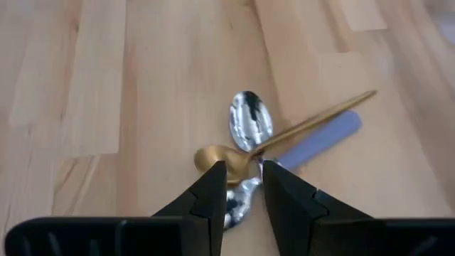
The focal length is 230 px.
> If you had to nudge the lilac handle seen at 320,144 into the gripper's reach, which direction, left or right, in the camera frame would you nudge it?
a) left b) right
a
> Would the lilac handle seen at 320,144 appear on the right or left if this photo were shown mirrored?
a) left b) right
a
